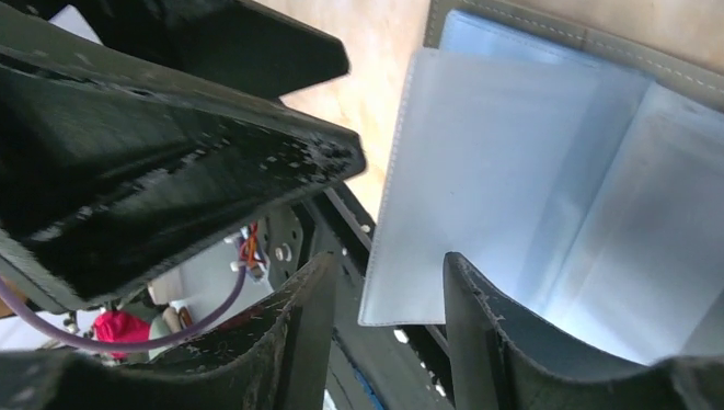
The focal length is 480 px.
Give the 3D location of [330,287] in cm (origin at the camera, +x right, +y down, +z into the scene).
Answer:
(-0.8, 2.3, 13.4)

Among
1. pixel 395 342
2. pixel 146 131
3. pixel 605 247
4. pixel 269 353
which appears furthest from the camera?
pixel 395 342

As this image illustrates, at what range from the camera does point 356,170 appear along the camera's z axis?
127 mm

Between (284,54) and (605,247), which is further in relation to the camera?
(284,54)

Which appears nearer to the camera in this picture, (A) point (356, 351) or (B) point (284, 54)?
(B) point (284, 54)

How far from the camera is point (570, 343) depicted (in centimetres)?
7.7

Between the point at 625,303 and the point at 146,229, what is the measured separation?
140mm

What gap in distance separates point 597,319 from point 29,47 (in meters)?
0.164

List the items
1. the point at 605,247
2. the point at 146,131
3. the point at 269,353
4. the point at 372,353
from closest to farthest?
the point at 269,353, the point at 146,131, the point at 605,247, the point at 372,353

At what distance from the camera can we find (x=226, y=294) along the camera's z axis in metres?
0.536

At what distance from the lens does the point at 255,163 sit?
12.2 centimetres

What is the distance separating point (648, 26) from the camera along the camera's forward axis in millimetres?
118

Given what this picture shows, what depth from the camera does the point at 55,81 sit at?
9.6 cm

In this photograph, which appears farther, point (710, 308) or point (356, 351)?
point (356, 351)

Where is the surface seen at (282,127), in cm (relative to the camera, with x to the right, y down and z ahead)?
(-1.9, -1.9, 11.6)

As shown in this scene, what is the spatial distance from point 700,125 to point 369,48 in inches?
6.04

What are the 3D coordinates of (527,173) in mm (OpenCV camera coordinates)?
(49, -9, 135)

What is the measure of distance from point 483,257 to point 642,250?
0.152ft

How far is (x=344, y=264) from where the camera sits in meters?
0.292

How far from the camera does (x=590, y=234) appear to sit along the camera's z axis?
0.475 feet

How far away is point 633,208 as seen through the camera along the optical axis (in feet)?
0.431

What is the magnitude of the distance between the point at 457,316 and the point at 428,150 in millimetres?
43

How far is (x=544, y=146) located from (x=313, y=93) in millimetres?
182
